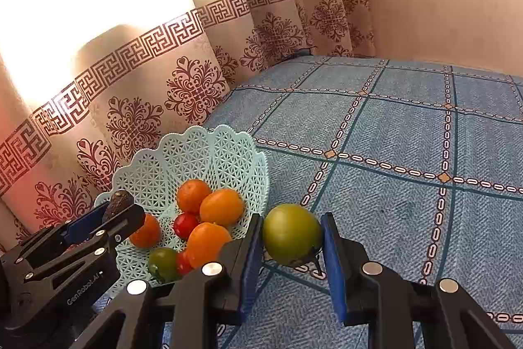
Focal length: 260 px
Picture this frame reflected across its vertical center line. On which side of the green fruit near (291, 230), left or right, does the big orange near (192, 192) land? right
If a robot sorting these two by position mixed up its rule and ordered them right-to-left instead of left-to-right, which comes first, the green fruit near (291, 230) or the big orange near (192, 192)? the green fruit
